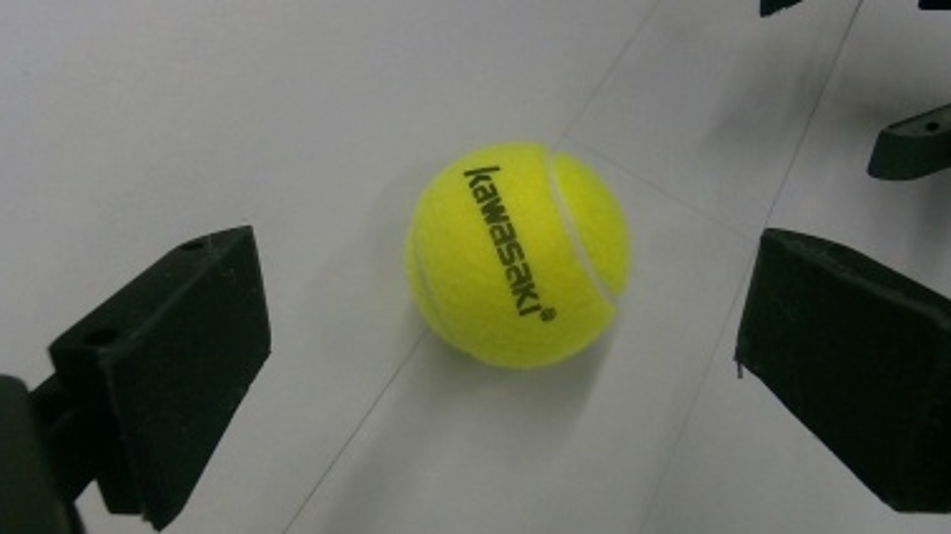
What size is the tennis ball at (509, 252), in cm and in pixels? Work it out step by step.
Actual size ≈ 6.1 cm
Endpoints: (412, 220), (621, 290)
Size in pixels = √((621 − 412)² + (290 − 220)²) = 220 px
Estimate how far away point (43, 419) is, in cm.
6.2
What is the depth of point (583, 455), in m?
0.178
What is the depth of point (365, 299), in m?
0.190
